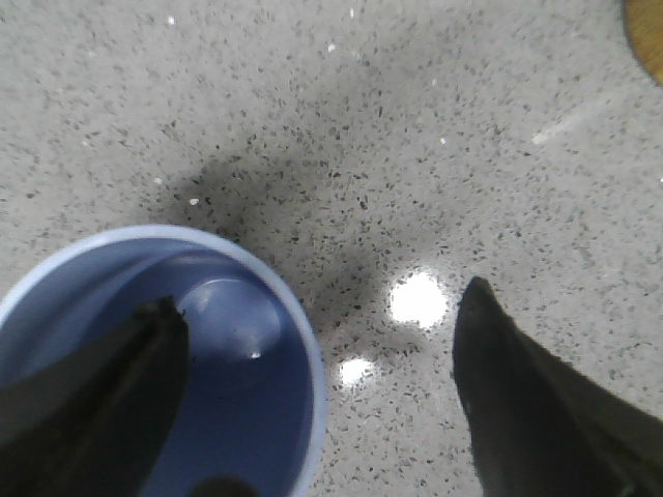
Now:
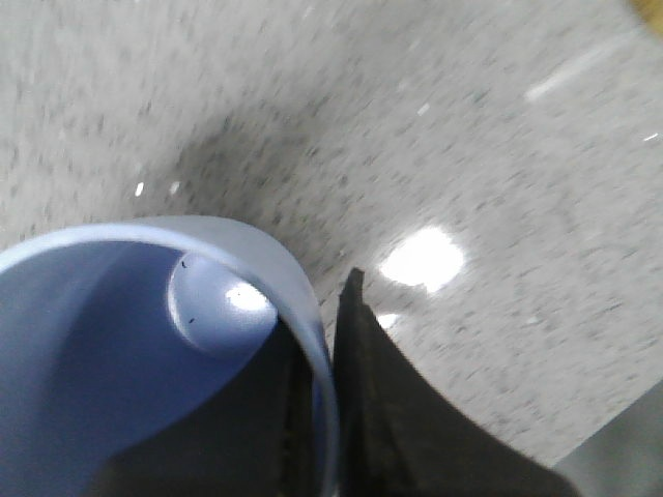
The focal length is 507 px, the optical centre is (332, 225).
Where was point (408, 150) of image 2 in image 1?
[428, 179]
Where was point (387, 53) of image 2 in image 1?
[410, 87]
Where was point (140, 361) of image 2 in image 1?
hidden
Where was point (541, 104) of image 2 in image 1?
[557, 141]
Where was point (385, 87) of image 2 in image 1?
[407, 118]
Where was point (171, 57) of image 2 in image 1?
[203, 81]
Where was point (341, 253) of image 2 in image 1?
[358, 275]
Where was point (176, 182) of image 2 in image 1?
[197, 199]
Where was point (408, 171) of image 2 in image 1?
[427, 199]
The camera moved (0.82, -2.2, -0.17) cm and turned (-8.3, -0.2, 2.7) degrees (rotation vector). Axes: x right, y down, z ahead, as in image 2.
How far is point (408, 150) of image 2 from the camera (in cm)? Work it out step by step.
Match in image 1: (428, 179)
Lens distortion: small
Without the rotation = (428, 179) rotated by (8.3, 0.2, -2.7) degrees = (428, 99)
Parallax in y = 99 - 150 = -51 px
Pixels from centre = 99 - 225 = -126 px
Depth = (focal length * move down - pixels from centre * move ahead) / parallax = (507 * (-2.2) - (-126) * (-0.17)) / (-51) = (-1115.4 - 21.42) / (-51) = -1136.82 / (-51) = 22.3 cm
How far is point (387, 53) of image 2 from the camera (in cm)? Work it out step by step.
Match in image 1: (410, 87)
Lens distortion: small
Without the rotation = (410, 87) rotated by (8.3, 0.2, -2.7) degrees = (407, 0)
Parallax in y = 0 - 53 = -53 px
Pixels from centre = 0 - 225 = -225 px
Depth = (focal length * move down - pixels from centre * move ahead) / parallax = (507 * (-2.2) - (-225) * (-0.17)) / (-53) = (-1115.4 - 38.25) / (-53) = -1153.65 / (-53) = 21.8 cm
